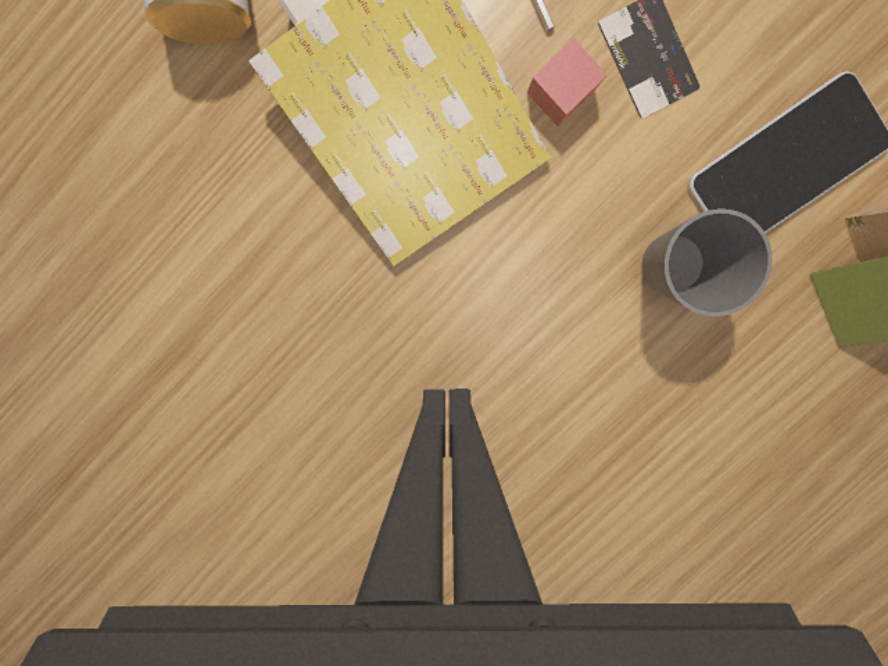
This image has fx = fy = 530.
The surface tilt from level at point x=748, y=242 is 81 deg.
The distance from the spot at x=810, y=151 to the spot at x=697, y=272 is 13.0 cm.
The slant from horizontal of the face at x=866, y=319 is 55 deg.
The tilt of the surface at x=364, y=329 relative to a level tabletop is 0 deg.
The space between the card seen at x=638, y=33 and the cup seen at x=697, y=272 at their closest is 9.7 cm.
